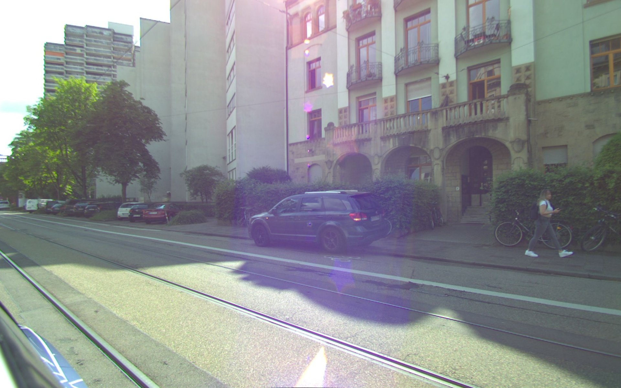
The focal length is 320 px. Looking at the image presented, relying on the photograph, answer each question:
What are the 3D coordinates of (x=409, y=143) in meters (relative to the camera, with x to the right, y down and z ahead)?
(4.89, -2.28, 15.20)

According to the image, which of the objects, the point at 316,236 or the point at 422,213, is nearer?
the point at 316,236

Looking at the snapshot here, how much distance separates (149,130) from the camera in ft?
94.2

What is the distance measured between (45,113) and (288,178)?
105 feet

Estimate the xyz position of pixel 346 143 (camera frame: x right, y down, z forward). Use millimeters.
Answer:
(2218, -2617, 17605)

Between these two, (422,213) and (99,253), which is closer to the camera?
(99,253)

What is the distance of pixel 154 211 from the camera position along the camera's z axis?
21.5m

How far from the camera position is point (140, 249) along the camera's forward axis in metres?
10.2

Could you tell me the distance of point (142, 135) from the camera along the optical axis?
3176 centimetres

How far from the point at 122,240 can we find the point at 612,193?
15.7m

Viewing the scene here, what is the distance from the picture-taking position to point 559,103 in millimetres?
13192

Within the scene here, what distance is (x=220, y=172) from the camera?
34.6 m

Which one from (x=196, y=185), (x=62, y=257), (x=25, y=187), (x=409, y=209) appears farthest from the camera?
(x=25, y=187)

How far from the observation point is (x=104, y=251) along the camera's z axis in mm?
9836

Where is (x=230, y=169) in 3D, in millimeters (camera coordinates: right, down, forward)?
(-7355, -2197, 31461)

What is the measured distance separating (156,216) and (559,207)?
2120cm

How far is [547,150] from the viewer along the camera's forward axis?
13.6 m

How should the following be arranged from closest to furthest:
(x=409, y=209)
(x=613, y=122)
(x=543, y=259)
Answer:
(x=543, y=259)
(x=409, y=209)
(x=613, y=122)

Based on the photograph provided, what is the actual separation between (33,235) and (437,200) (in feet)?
61.1

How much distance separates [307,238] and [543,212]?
5.76 meters

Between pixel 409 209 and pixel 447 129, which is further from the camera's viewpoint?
pixel 447 129

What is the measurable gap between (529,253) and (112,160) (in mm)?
29146

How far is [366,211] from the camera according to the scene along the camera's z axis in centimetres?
837
